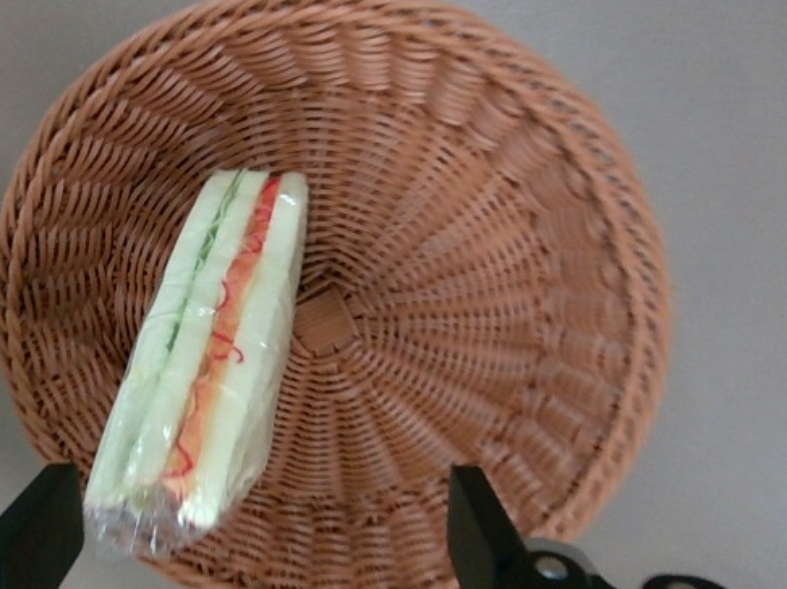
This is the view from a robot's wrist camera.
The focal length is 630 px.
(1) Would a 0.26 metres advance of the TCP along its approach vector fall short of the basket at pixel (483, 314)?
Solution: No.
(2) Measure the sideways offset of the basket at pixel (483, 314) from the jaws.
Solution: 0.093 metres to the right.
